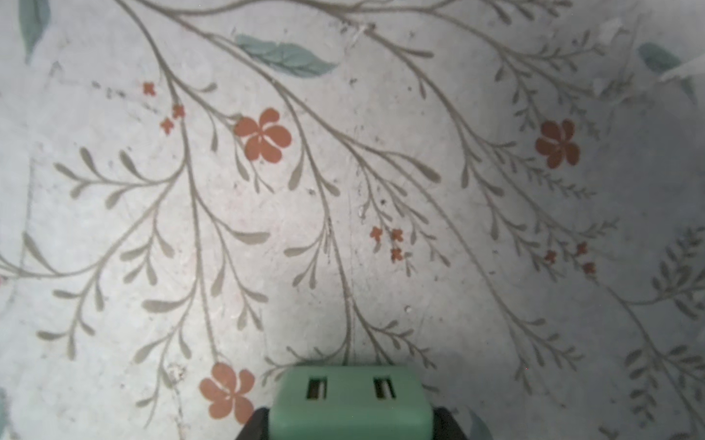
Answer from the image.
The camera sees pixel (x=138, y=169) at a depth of 9.7 cm.
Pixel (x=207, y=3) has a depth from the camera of 9.6 cm.
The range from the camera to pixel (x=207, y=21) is 9.6 cm.
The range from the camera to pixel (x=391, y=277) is 10.0 cm.
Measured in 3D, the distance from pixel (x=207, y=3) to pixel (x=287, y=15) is 2.2 cm.
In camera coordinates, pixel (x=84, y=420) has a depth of 9.8 cm.
